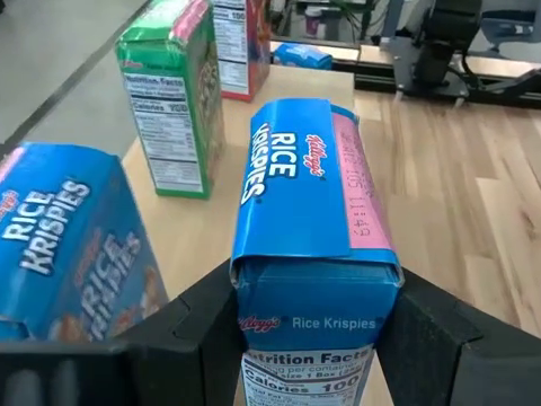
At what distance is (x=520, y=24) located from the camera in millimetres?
1968

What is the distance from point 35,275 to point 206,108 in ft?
0.585

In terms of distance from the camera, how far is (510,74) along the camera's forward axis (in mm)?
729

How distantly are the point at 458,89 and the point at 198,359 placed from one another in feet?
2.352

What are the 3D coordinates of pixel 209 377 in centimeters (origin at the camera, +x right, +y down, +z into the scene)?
(-1.1, 3.0, 6.3)

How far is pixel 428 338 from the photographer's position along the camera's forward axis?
66 mm

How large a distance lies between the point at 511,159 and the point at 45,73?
2.634m

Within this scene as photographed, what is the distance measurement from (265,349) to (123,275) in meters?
0.088

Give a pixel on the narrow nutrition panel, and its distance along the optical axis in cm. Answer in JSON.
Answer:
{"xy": [309, 361], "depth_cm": 9.1}

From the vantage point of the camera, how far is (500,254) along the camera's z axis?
436 millimetres

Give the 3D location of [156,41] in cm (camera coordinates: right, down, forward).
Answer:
(-6.2, -8.8, 20.0)

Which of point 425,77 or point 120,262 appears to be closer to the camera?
point 120,262

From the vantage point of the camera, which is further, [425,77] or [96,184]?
[425,77]

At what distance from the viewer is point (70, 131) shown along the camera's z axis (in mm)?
1946

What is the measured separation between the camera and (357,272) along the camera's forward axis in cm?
7.6

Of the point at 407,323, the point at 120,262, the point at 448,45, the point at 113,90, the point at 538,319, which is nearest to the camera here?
the point at 407,323

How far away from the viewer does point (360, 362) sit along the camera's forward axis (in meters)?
0.092

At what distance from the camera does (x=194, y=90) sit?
0.733 feet
